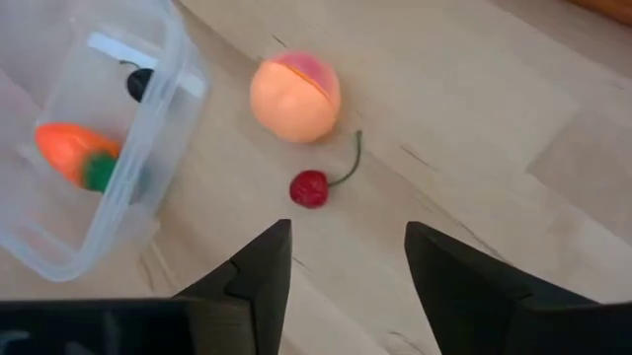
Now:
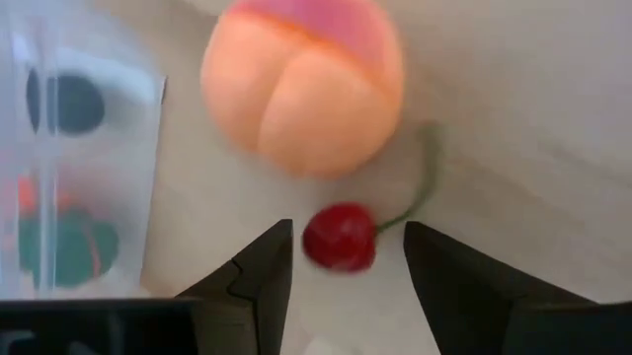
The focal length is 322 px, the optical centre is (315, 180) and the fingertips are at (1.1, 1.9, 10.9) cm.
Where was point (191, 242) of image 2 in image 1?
[204, 188]
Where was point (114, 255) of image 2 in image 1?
[144, 191]
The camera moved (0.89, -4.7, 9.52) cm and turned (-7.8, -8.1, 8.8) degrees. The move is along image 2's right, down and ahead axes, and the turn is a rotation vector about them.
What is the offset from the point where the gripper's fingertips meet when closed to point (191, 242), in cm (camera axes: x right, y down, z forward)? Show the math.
In image 1: (204, 188)
Lens distortion: small
With the camera's turn undone = (204, 188) rotated by (7.8, 8.1, -8.8) degrees = (252, 158)
Disparity in y = 158 - 242 = -84 px
Pixels from centre = 158 - 180 = -22 px
Depth = (focal length × move down - pixels from centre × move ahead) / disparity = (322 × (-4.7) - (-22) × 9.52) / (-84) = (-1513.4 - (-209.44)) / (-84) = -1303.96 / (-84) = 15.5 cm
Right of the camera = (x - centre x) × depth / focal length = (191 - 315) × 15.5 / 322 = -6.0 cm
Down from the camera = (y - centre y) × depth / focal length = (242 - 180) × 15.5 / 322 = 3.0 cm
Offset = (right, down, depth) - fingertips = (-6.0, 3.0, 15.5) - (1.1, 1.9, 10.9) = (-7.1, 1.1, 4.6) cm
Between the fingers? no
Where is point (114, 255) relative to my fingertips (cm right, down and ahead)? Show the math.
In image 1: (144, 191)
Lens distortion: small
With the camera's turn undone = (144, 191) rotated by (7.8, 8.1, -8.8) degrees = (199, 169)
Disparity in y = 169 - 255 = -86 px
Pixels from centre = 169 - 180 = -11 px
Depth = (focal length × move down - pixels from centre × move ahead) / disparity = (322 × (-4.7) - (-11) × 9.52) / (-86) = (-1513.4 - (-104.72)) / (-86) = -1408.68 / (-86) = 16.4 cm
Right of the camera ≈ -10.4 cm
Down from the camera ≈ 3.9 cm
Offset = (right, down, depth) - fingertips = (-10.4, 3.9, 16.4) - (1.1, 1.9, 10.9) = (-11.5, 2.0, 5.5) cm
Between the fingers? no
